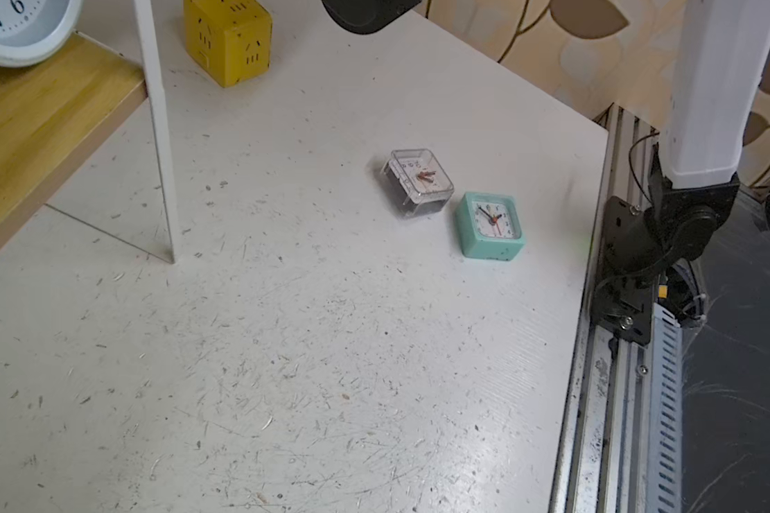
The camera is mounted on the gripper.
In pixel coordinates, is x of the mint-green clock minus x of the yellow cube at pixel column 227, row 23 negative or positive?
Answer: positive
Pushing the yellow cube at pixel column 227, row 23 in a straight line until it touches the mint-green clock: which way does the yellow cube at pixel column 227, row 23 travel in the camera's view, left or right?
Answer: right
